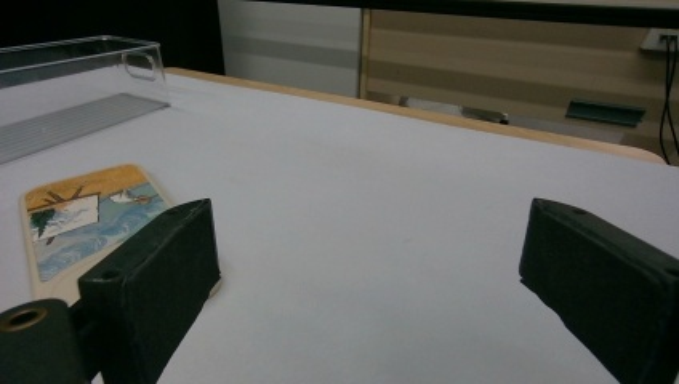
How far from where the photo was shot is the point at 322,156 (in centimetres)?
33.1

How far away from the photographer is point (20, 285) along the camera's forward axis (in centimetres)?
19.0

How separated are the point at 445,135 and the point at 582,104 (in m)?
1.142

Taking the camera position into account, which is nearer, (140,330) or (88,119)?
(140,330)

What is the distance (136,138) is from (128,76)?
0.082 metres

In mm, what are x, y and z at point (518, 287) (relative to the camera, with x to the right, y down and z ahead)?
(102, 55, 198)

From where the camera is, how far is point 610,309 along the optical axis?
0.069 metres

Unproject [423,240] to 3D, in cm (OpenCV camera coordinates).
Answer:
(5.6, 3.3, 23.0)

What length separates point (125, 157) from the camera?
0.319 m

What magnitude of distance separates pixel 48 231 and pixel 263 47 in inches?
63.24

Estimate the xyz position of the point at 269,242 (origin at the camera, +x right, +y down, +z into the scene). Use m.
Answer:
(-0.045, 0.033, 0.226)

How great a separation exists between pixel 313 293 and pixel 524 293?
0.118 meters

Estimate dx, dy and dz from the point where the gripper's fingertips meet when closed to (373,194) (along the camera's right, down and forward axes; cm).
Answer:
(1.9, -0.4, 16.4)

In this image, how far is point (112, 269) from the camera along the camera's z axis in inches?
2.44

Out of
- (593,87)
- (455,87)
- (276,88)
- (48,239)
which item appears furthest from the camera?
(455,87)

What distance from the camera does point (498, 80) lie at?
4.249ft

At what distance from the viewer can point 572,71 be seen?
3.847ft

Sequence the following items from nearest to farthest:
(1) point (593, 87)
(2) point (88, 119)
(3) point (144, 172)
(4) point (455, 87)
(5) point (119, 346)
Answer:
(5) point (119, 346) → (3) point (144, 172) → (2) point (88, 119) → (1) point (593, 87) → (4) point (455, 87)

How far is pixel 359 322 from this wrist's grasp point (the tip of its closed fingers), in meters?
0.088

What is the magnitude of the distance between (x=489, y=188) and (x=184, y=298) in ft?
0.871

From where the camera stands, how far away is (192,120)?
39.7 cm

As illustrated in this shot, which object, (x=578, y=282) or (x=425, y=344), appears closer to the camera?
(x=578, y=282)

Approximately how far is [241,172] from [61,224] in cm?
12.9

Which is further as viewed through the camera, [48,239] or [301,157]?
[301,157]

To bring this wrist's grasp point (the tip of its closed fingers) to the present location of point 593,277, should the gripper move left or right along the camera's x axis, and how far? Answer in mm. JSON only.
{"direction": "right", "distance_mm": 45}

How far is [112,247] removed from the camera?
19.9 centimetres

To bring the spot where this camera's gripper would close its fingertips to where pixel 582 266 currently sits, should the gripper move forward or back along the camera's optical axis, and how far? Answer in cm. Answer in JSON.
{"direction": "back", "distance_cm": 3.6}
